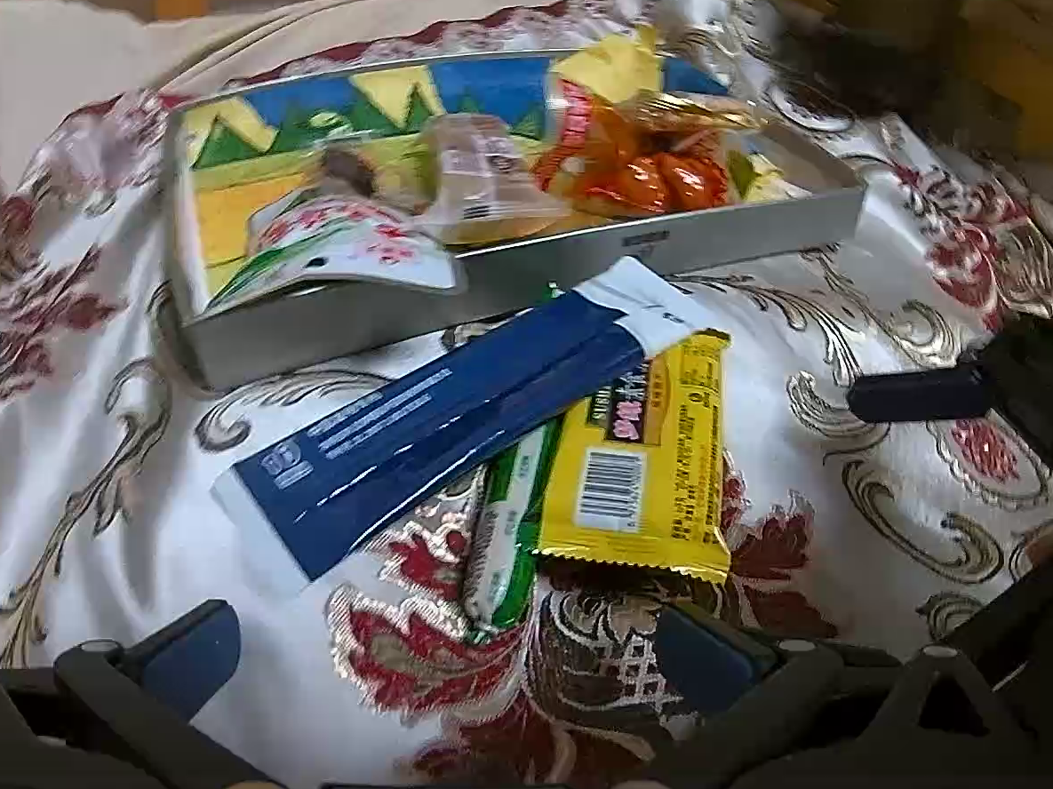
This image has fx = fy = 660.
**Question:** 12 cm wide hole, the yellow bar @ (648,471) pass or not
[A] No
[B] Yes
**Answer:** B

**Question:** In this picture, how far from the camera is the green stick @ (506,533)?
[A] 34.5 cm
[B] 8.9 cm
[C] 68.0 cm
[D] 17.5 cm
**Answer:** D

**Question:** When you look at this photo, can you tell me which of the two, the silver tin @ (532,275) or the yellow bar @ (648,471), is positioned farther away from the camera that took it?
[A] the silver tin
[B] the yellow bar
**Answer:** A

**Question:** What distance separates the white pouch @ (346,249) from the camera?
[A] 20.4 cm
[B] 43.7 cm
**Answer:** A

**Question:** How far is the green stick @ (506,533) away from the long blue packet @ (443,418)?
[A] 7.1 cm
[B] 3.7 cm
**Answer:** B

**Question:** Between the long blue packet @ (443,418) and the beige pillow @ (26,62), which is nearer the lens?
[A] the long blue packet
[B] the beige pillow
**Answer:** A

